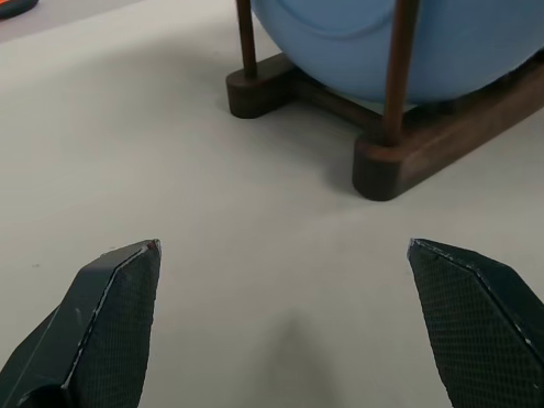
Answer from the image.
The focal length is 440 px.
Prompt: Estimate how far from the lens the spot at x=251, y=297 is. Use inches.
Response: Around 5.6 inches

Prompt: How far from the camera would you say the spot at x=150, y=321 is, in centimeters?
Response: Around 9.4 centimeters

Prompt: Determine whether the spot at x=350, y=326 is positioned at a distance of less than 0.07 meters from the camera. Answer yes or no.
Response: No

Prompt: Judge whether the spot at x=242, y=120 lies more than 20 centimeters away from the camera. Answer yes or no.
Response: Yes

